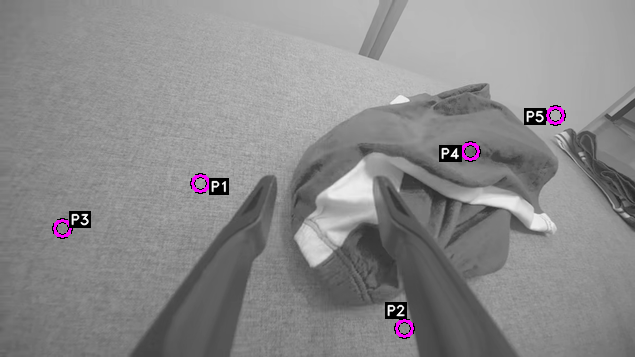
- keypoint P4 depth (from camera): 0.173m
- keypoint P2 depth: 0.137m
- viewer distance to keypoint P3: 0.111m
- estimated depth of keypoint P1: 0.147m
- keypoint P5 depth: 0.907m
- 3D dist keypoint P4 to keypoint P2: 0.126m
